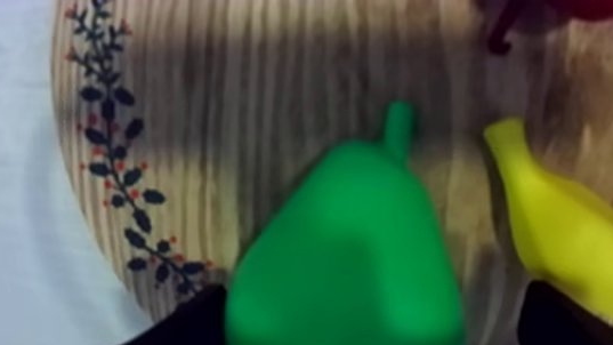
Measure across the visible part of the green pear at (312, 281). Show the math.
Physical span ≈ 5.7 cm
Edge pixels: (226, 305), (444, 247)
Span in the image = √((444 - 226)² + (305 - 247)²) = 226 px
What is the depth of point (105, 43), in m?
0.112
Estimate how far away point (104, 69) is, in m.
0.115
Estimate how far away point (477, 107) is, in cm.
13.6
